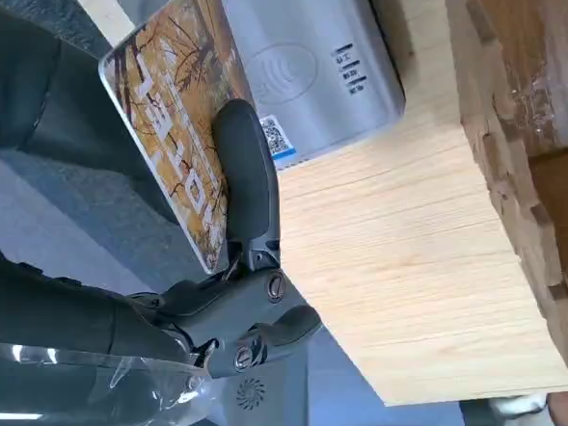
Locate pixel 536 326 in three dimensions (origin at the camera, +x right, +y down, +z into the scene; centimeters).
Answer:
(22.3, 10.1, 39.0)

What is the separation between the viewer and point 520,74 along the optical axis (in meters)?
0.143

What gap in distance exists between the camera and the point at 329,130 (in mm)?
198

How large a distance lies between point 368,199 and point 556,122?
0.133 meters

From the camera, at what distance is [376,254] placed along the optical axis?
319mm

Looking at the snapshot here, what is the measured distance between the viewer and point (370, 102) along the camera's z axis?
186 mm

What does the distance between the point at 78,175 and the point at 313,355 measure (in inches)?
59.28

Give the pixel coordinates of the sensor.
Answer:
(309,58)

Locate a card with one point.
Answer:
(169, 101)

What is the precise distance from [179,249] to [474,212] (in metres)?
1.451

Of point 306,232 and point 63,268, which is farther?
point 63,268

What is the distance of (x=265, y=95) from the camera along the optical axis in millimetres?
186

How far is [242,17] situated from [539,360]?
45.3cm

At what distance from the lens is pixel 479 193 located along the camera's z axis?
0.270 metres

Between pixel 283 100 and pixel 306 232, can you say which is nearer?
pixel 283 100

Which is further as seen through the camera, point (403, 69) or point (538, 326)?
point (538, 326)

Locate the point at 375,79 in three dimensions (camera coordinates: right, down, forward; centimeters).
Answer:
(3.8, -5.6, 17.8)

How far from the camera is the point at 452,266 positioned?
32.7cm

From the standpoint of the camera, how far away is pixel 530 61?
140 mm
